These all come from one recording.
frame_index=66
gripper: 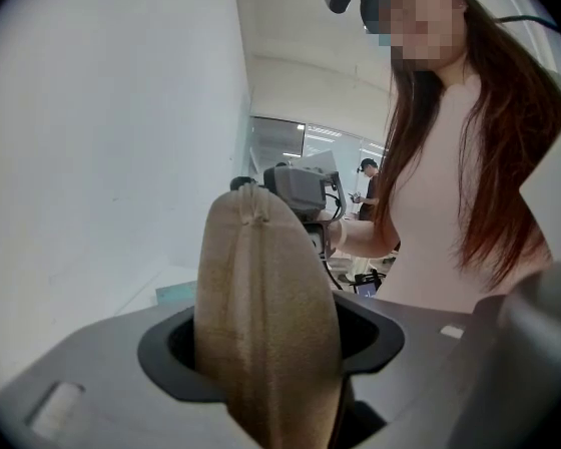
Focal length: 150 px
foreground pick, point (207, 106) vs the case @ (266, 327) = the case @ (266, 327)
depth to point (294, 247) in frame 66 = 0.079 metres
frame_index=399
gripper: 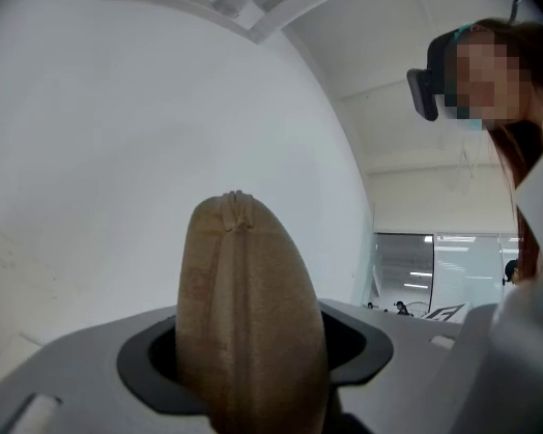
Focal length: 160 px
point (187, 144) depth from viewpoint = 0.353 metres
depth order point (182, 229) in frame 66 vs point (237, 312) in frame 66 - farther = point (182, 229) in frame 66
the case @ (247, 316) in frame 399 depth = 0.054 metres
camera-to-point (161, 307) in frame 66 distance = 0.068 metres
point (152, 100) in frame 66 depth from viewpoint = 0.314 metres
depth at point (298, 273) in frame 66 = 0.074 metres
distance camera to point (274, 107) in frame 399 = 0.608 metres
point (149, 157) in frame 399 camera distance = 0.286 metres
